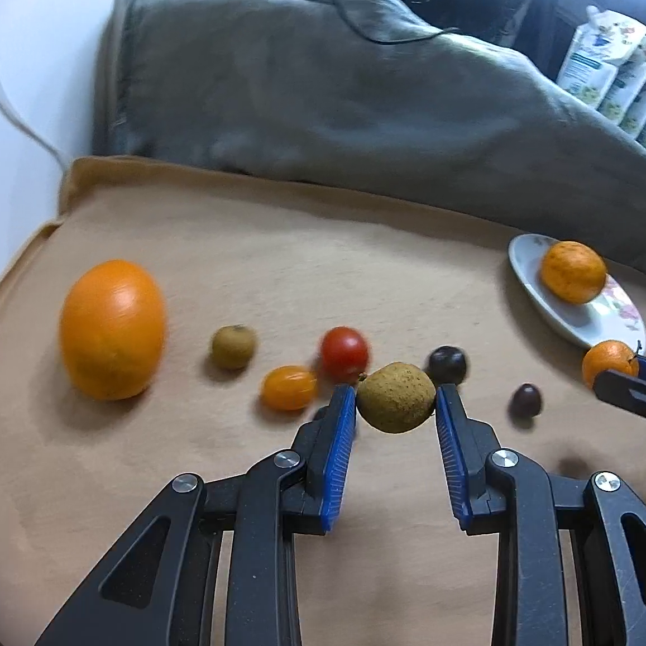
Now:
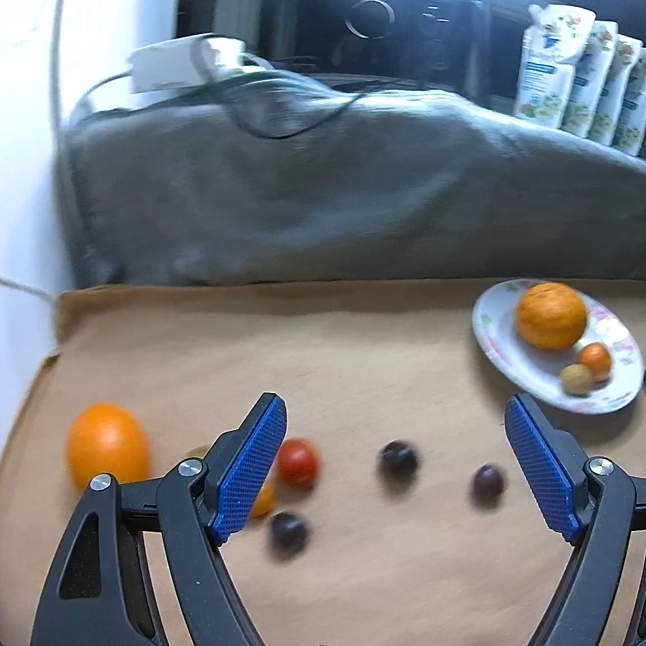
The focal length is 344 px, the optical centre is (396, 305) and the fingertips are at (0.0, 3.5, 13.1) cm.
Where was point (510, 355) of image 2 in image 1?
[539, 294]
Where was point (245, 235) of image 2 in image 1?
[304, 127]
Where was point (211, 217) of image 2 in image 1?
[271, 104]
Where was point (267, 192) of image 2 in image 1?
[340, 90]
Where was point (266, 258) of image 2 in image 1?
[320, 154]
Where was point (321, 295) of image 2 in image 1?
[363, 206]
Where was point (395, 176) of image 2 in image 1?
[463, 109]
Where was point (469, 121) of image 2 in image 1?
[536, 82]
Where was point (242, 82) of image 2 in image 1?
out of view
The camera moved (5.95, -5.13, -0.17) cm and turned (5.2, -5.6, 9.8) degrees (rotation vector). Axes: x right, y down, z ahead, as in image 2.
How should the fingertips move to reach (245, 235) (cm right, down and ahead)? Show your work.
Same point in image 1: (304, 127)
Lens distortion: noticeable, but triangulation still works here
Without the rotation = (304, 127) rotated by (-5.2, 5.6, -9.8) degrees = (318, 183)
Disparity in x = 318 - 245 = 73 px
Pixels from centre = 318 - 396 = -78 px
Depth = (focal length * move right - pixels from centre * move ahead) / disparity = (344 * 5.95 - (-78) * (-0.17)) / 73 = (2046.8 - 13.26) / 73 = 2033.54 / 73 = 27.9 cm
Right of the camera: about -13.3 cm
Down from the camera: about -6.2 cm
Offset = (right, down, depth) - fingertips = (-13.3, -6.2, 27.9) - (0.0, 3.5, 13.1) = (-13.3, -9.7, 14.8) cm
If I closed now, would that point be between the fingertips? no
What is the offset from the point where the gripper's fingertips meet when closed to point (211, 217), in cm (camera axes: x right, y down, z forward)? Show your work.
Same point in image 1: (271, 104)
Lens distortion: noticeable, but triangulation still works here
Without the rotation = (271, 104) rotated by (-5.2, 5.6, -9.8) degrees = (285, 169)
Disparity in x = 285 - 211 = 74 px
Pixels from centre = 285 - 396 = -111 px
Depth = (focal length * move right - pixels from centre * move ahead) / disparity = (344 * 5.95 - (-111) * (-0.17)) / 74 = (2046.8 - 18.87) / 74 = 2027.93 / 74 = 27.4 cm
Right of the camera: about -16.8 cm
Down from the camera: about -8.1 cm
Offset = (right, down, depth) - fingertips = (-16.8, -8.1, 27.4) - (0.0, 3.5, 13.1) = (-16.8, -11.6, 14.3) cm
If I closed now, would that point be between the fingertips? no
